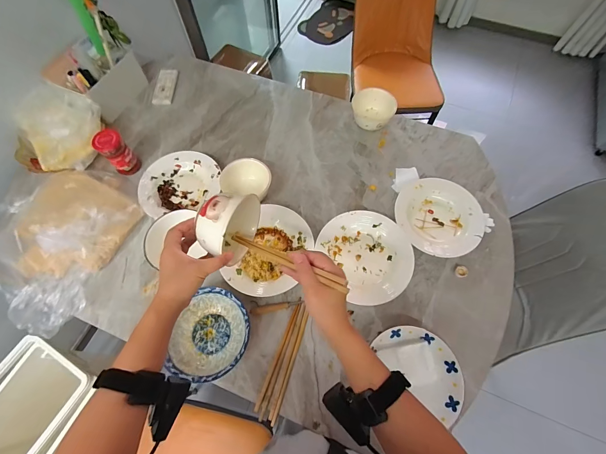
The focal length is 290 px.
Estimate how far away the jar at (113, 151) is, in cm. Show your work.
Edges: (97, 132), (137, 171)
Actual span ~ 14.5 cm
Apparent span = sqrt((137 - 97)**2 + (171 - 132)**2) = 56 px
Depth = focal length * actual span / apparent span = 290 * 14.5 / 56 = 75.1 cm
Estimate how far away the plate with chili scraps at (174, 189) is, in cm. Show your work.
Edges: (137, 187), (220, 187)
Actual span ~ 21.7 cm
Apparent span = 220 - 137 = 83 px
Depth = focal length * actual span / apparent span = 290 * 21.7 / 83 = 75.8 cm
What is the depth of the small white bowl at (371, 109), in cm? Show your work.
Edges: (351, 106), (397, 106)
Actual span ~ 13.2 cm
Apparent span = 397 - 351 = 46 px
Depth = focal length * actual span / apparent span = 290 * 13.2 / 46 = 83.2 cm
